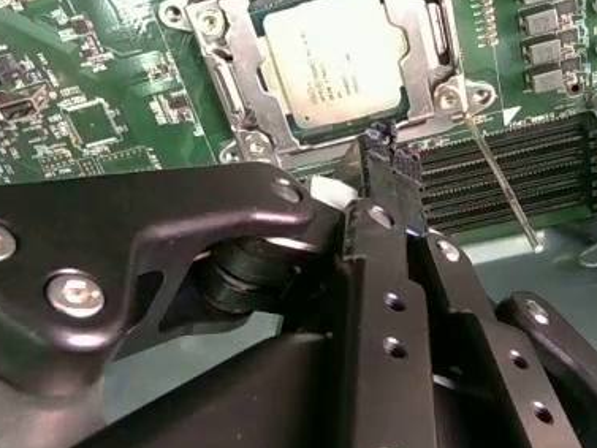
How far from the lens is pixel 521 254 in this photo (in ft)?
0.81

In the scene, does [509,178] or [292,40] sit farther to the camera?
[509,178]

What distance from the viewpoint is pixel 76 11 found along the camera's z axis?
0.691ft

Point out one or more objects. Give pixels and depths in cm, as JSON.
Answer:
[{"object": "thin locking lever", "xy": [513, 205], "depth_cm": 23.6}, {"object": "green board", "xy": [34, 70], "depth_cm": 22.3}, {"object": "cpu cover", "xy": [431, 21], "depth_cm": 19.8}]

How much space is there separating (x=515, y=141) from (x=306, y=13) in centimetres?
8.9

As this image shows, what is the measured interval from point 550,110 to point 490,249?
2.44 inches

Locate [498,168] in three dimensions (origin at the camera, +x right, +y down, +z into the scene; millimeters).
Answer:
(75, -21, 231)

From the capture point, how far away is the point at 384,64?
20.6 cm

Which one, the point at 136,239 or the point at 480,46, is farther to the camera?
the point at 480,46

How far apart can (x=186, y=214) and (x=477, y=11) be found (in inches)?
5.82

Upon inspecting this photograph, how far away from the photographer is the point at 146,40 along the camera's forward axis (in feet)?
0.70

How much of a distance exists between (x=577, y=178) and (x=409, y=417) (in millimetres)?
186

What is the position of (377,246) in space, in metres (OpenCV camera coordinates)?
(0.014, 0.004, 0.111)

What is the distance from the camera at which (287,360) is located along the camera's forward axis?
0.275ft

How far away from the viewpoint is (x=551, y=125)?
220mm

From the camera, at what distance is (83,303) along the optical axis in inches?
2.84

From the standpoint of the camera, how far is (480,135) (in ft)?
0.73

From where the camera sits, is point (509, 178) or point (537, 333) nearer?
point (537, 333)
